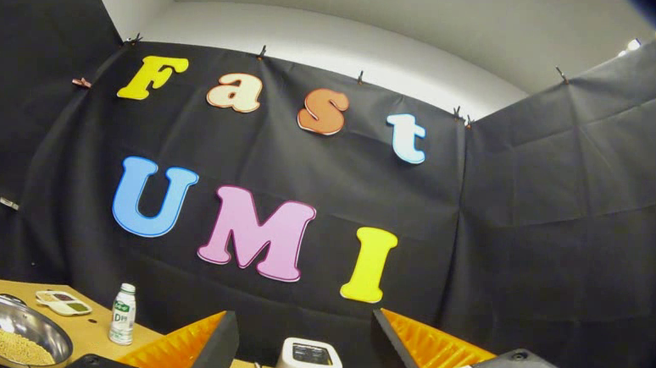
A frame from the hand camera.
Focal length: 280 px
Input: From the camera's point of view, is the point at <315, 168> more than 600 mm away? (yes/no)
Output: yes
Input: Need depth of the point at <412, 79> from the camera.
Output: The depth is 180.6 cm.
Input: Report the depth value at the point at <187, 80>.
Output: Roughly 103.3 cm from the viewpoint.
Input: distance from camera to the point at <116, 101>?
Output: It's 88.1 cm away.
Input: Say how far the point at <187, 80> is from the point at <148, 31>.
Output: I get 121.4 cm.
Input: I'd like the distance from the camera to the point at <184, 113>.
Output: Close to 97.7 cm.
